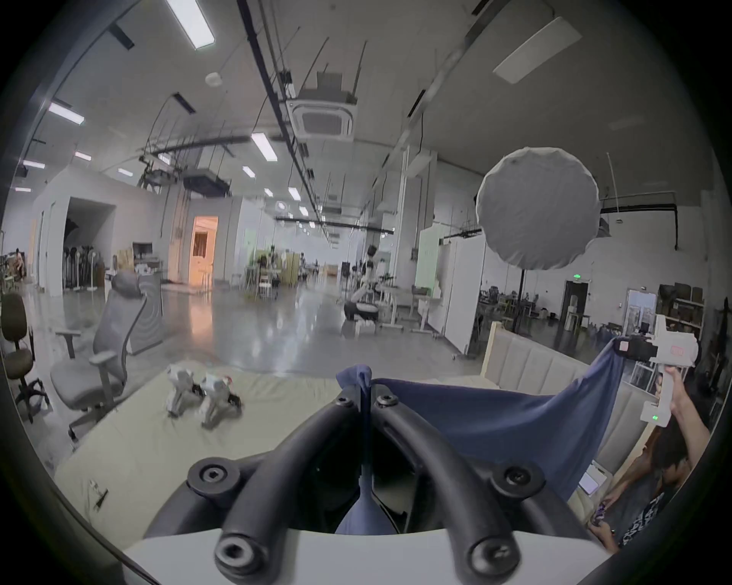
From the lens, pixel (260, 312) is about 408 centimetres away.
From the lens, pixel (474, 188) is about 660 centimetres away.
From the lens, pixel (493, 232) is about 118 centimetres away.
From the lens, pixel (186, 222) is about 530 centimetres away.
